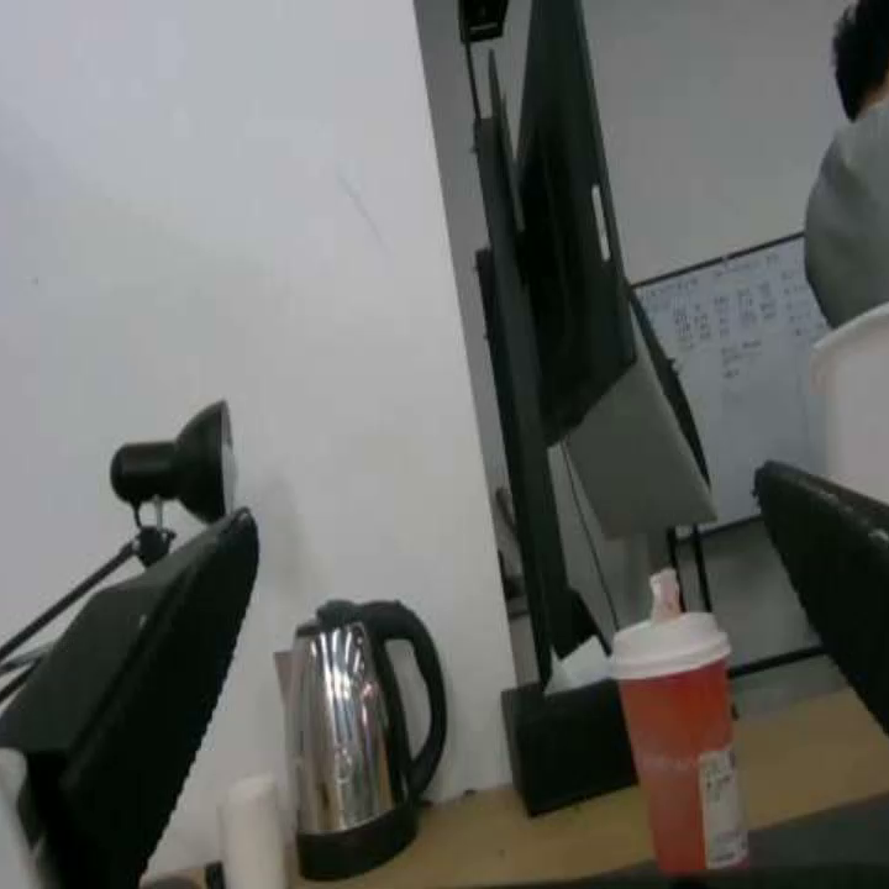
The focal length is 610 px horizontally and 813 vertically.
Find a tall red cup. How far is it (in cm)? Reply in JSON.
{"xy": [669, 662], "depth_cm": 40.5}
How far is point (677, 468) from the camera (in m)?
1.914
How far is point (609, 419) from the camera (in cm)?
199.9
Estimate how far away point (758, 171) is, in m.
3.248
